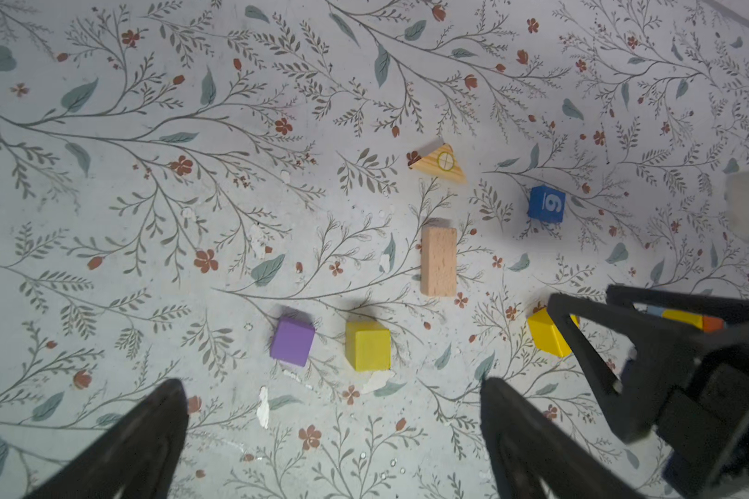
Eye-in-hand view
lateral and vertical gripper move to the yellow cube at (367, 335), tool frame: 3 cm to the right, 10 cm down.
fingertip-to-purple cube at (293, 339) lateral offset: 3 cm to the left.
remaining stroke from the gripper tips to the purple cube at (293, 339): 12 cm.
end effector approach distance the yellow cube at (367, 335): 12 cm.
